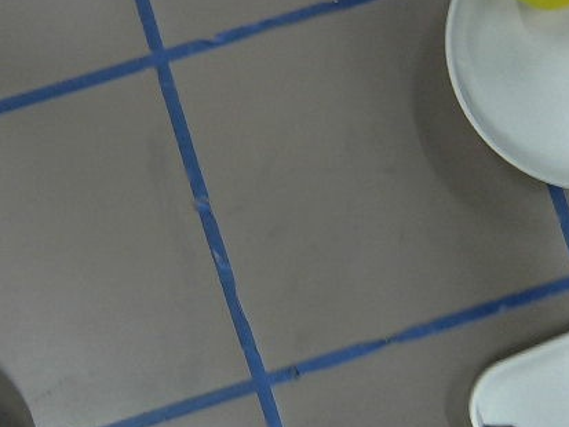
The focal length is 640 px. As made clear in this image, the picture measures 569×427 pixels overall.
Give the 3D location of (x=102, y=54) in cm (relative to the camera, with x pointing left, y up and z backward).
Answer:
(12.7, 11.1, -43.9)

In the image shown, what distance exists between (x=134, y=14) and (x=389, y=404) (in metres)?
0.324

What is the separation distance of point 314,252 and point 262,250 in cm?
3.6

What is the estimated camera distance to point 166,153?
0.441 metres

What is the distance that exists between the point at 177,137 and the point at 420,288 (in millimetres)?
200

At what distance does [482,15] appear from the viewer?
17.88 inches

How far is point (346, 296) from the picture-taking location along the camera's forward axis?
0.449 metres

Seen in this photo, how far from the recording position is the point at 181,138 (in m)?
0.442

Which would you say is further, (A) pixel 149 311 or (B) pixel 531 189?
(B) pixel 531 189

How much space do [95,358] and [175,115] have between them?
0.177 meters

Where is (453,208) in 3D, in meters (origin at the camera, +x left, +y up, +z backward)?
(-0.118, 0.003, -0.459)

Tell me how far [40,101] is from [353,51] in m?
0.222

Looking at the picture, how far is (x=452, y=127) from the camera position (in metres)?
0.462

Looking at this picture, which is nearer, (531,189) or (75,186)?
(75,186)

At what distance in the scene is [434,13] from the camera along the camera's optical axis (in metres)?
0.464

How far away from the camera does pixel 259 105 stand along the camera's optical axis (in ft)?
1.472

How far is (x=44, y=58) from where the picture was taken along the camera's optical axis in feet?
1.428

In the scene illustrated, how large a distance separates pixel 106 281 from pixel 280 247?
12.2cm

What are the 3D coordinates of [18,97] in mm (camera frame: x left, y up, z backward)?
(184, 81, -432)

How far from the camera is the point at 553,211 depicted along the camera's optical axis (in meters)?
0.466
